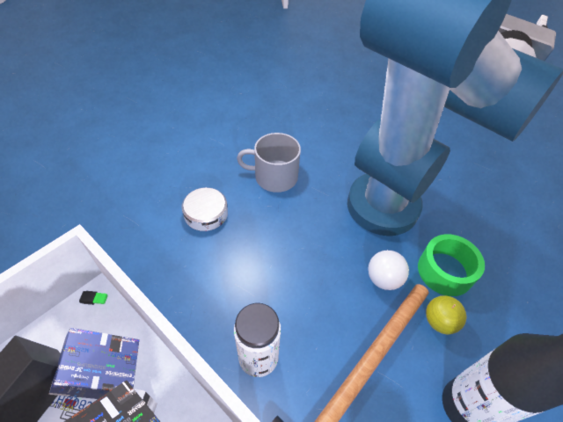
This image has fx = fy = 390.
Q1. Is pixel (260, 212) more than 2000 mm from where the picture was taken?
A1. Nope

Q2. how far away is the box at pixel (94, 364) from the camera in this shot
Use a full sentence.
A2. The box at pixel (94, 364) has a depth from the camera of 479 mm.

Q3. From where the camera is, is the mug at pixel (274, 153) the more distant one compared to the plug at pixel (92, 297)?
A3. Yep

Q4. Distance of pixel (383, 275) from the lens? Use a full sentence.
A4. The camera is separated from pixel (383, 275) by 638 mm.

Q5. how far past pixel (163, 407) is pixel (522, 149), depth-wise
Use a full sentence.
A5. The camera's distance to pixel (522, 149) is greater than its distance to pixel (163, 407) by 360 mm.

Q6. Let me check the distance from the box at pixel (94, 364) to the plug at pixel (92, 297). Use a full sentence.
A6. The box at pixel (94, 364) and the plug at pixel (92, 297) sit about 186 mm from each other.

